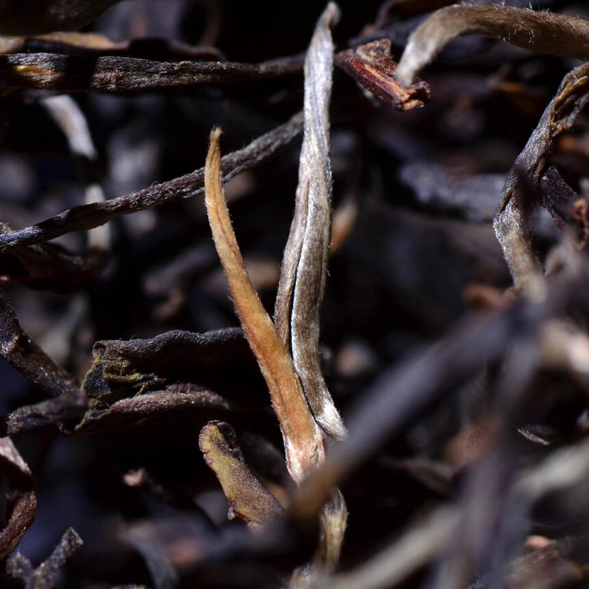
distance from camera to the greenish yellow leaf fragment	1.7 inches
camera-to-broken leaf piece seen at (155, 362) distance	1.7 inches
the brown leaf stem seen at (262, 331) distance to camera	1.7 inches
depth reading for pixel (40, 270)	1.9 inches
true distance pixel (527, 237) to the brown leaf stem seen at (262, 331)	0.5 inches
Euclidean the greenish yellow leaf fragment seen at (237, 476)–pixel (40, 270)	0.5 inches
pixel (527, 237) camera distance	1.7 inches
